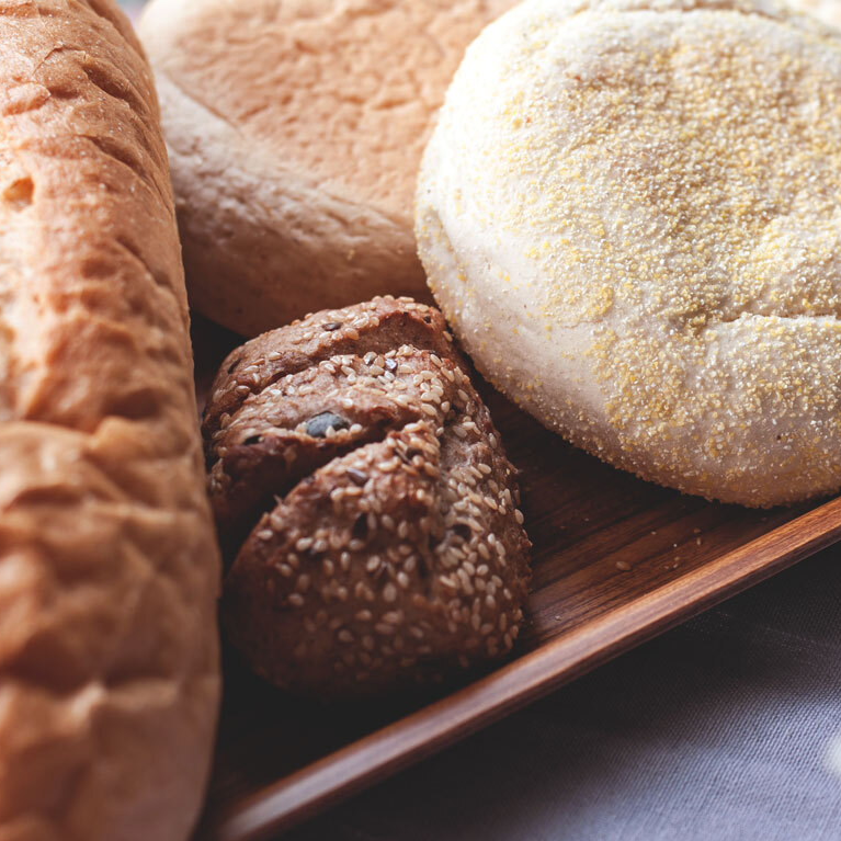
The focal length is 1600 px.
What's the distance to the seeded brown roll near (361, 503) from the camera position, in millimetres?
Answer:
Approximately 225 millimeters.
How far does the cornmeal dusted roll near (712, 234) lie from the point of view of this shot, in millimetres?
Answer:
I'd say 257 millimeters.
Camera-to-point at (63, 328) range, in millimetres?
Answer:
Maybe 214 millimeters.
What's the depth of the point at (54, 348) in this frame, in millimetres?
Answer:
Depth: 212 millimeters.
